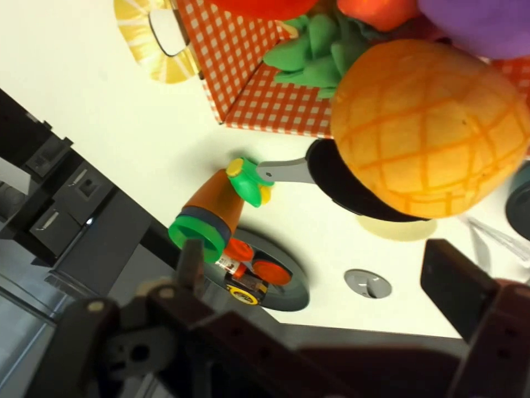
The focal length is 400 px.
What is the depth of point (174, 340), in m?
0.105
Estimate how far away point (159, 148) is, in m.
0.608
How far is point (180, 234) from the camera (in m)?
0.523
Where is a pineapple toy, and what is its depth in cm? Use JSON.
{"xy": [430, 127], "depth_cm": 17.9}
